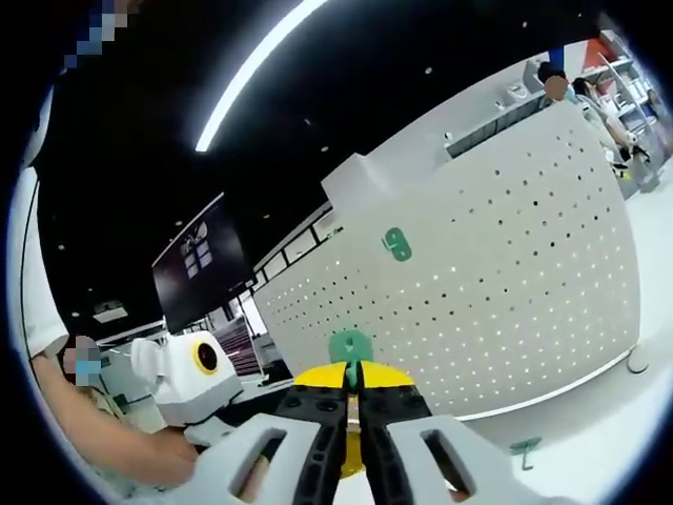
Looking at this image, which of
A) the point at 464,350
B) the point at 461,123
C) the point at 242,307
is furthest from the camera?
the point at 242,307

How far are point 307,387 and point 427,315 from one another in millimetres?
238

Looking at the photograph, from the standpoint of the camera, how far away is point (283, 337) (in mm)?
471

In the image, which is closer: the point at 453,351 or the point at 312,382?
the point at 312,382

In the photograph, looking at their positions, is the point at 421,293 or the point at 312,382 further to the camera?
the point at 421,293

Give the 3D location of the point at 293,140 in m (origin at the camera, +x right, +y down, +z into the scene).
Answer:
(-0.665, -1.425, 2.371)

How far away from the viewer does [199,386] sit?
11.0 cm

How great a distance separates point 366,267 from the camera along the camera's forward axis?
318mm

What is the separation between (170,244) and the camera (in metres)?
0.73

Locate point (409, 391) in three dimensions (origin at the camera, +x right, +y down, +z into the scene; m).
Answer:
(0.024, 0.053, 0.074)

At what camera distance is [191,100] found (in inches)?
45.89

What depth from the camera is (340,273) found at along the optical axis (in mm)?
346

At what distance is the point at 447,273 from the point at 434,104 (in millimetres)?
3022

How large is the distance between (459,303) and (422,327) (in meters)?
0.06

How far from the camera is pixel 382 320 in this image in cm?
31.9

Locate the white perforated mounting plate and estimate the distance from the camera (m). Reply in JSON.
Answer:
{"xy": [506, 273], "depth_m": 0.213}

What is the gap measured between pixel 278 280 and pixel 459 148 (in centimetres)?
231.5

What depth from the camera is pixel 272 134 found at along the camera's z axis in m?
2.15
